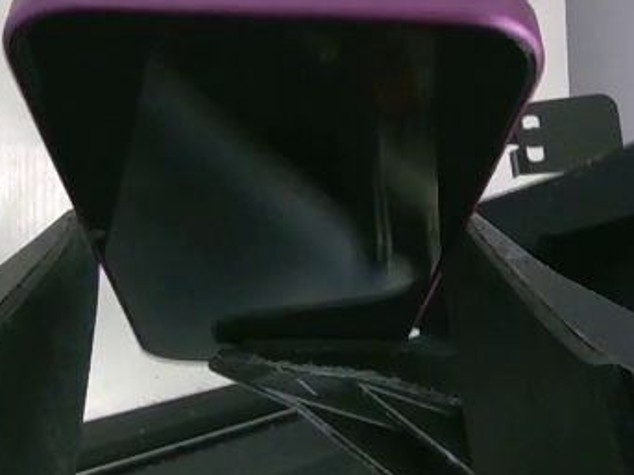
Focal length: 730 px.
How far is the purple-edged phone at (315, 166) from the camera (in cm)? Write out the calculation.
Physical size ≈ 6.7 cm
Edge pixels: (54, 159), (490, 172)
Size in the image = sqrt((490 - 54)^2 + (172 - 159)^2) = 436 px
Distance = focal length * physical size / size in the image = 730 * 6.7 / 436 = 11.2 cm
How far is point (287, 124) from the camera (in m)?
0.103
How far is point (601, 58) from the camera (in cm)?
89.2
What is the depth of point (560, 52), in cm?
86.0
